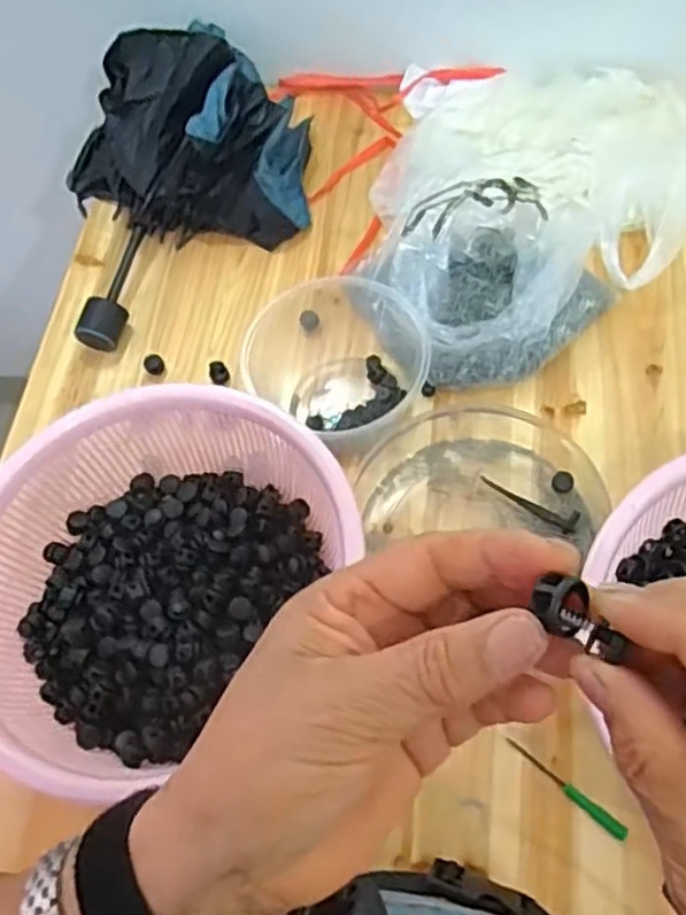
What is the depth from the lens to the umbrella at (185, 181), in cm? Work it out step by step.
Edge pixels: (119, 33), (117, 346)
Actual size across the view ≈ 29.9 cm
Apparent size = √((119 − 117)² + (346 − 33)²) = 313 px
Focal length ≈ 790 px
Distance from the camera = focal length × actual size ÷ apparent size = 790 × 29.9 ÷ 313 = 75.5 cm
